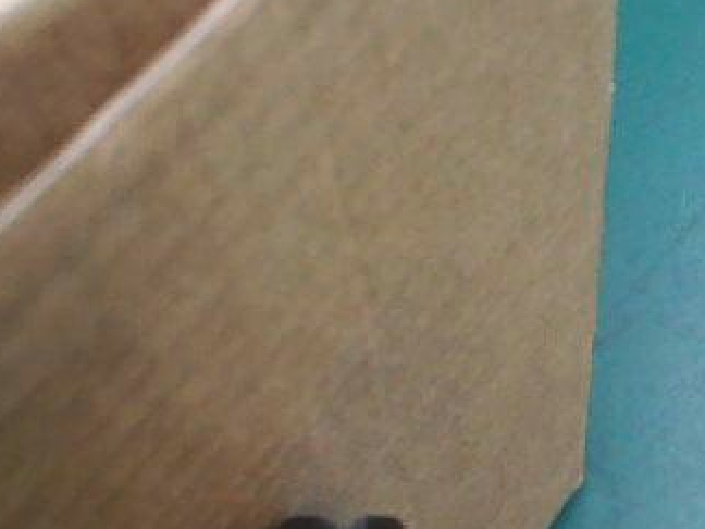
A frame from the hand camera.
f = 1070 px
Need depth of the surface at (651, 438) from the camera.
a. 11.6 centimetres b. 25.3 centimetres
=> b.
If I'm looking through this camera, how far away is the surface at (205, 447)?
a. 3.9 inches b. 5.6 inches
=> a.
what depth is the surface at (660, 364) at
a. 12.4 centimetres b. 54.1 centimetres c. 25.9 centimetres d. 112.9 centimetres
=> c.
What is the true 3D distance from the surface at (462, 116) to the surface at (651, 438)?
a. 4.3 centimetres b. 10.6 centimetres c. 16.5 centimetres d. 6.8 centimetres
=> c.
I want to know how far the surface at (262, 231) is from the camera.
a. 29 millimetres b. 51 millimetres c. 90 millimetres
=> c.
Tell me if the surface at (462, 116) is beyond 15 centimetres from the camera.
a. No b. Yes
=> a.
